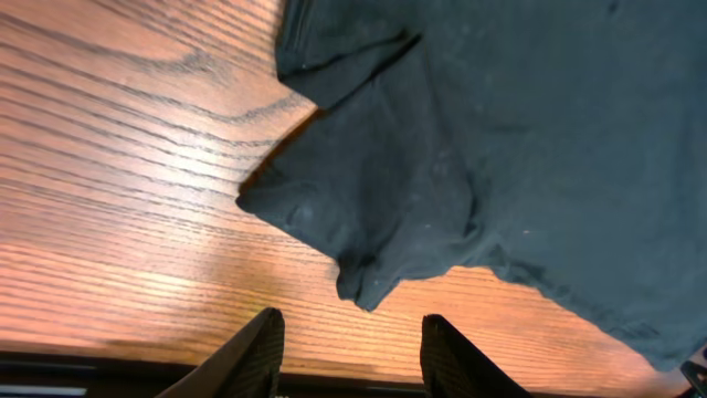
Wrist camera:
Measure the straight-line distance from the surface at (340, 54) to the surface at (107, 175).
0.112 m
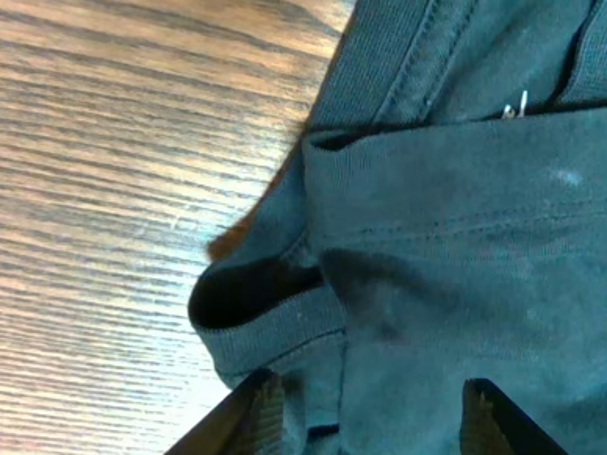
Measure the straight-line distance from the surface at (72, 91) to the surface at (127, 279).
0.051 m
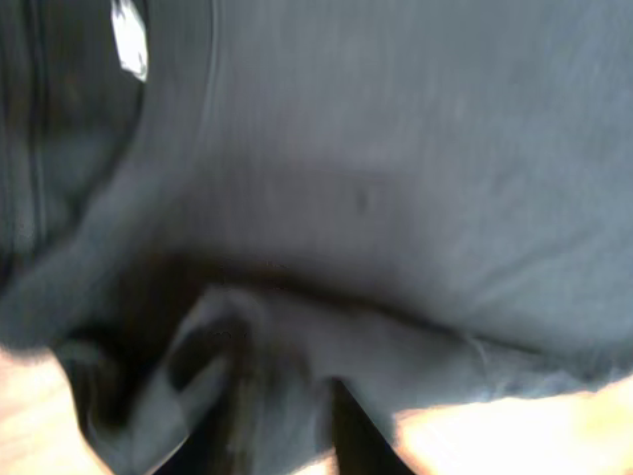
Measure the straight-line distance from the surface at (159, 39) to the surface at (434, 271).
0.144 m
